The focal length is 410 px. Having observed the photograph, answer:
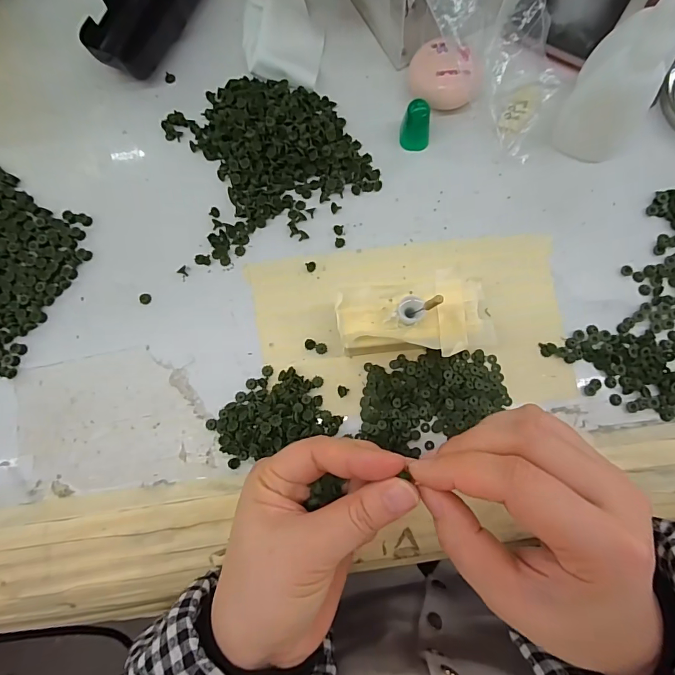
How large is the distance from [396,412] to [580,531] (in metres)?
0.125

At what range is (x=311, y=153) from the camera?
0.275m

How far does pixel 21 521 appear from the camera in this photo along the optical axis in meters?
0.259

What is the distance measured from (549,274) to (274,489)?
216 millimetres

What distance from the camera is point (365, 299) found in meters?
0.237

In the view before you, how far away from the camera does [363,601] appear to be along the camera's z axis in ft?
1.008

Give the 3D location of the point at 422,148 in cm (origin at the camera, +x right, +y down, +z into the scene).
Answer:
(6.0, -13.2, 28.8)

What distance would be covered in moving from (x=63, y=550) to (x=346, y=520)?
188mm

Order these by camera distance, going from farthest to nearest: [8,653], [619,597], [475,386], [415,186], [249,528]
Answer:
[8,653] > [415,186] > [475,386] > [249,528] > [619,597]

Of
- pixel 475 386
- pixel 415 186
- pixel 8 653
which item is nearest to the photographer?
pixel 475 386

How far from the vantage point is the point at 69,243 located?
0.941 ft

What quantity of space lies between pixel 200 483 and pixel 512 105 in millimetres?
327

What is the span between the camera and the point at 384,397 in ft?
0.838

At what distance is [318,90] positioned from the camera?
297mm

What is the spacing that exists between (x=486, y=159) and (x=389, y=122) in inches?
2.89

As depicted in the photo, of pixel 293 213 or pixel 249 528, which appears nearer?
pixel 249 528

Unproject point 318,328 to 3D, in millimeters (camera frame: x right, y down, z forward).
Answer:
(-12, -6, 271)

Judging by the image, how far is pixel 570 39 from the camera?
28.8 centimetres

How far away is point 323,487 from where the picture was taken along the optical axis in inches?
8.15

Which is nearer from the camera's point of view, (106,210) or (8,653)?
(106,210)

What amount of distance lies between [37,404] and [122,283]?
95 millimetres

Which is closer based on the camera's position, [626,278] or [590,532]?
[590,532]

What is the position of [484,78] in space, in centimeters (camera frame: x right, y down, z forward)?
(9.8, -17.2, 27.2)
